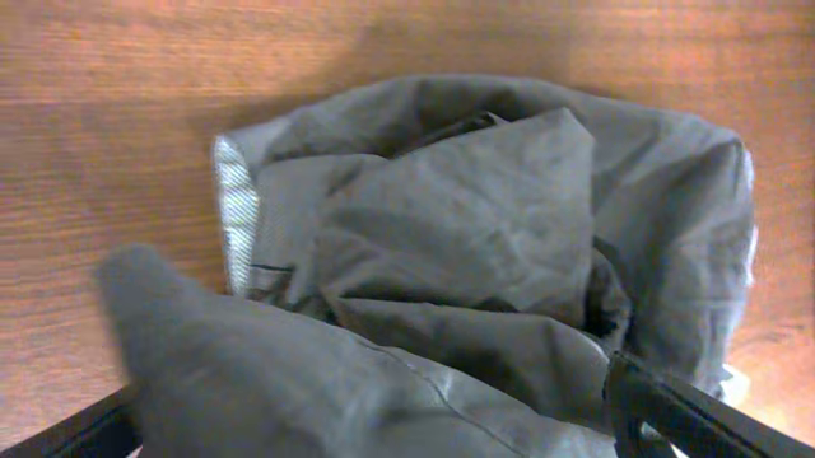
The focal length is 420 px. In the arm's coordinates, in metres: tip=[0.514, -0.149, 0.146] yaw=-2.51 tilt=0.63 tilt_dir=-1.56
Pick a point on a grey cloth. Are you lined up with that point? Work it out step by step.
Grey cloth: pixel (493, 220)
Where the gripper would land if it went straight down: (306, 302)
Gap right in the image ≈ 0.090 m
Gap up in the image ≈ 0.044 m
Image right, in the arm's axes = (cos(yaw), sin(yaw)) = (cos(-2.51), sin(-2.51)) = (-0.807, -0.590)
Image up, in the arm's axes = (-sin(yaw), cos(yaw)) = (0.590, -0.807)
Move = gap right * image right + gap up * image up = 0.090 * (-0.807, -0.590) + 0.044 * (0.590, -0.807) = (-0.047, -0.089) m
Target = tip + move = (0.514, -0.149) + (-0.047, -0.089) = (0.467, -0.238) m
Distance to move = sqrt((-0.047)^2 + (-0.089)^2) = 0.101 m
Lined up (within 0.02 m)? 0.101 >= 0.02, so no
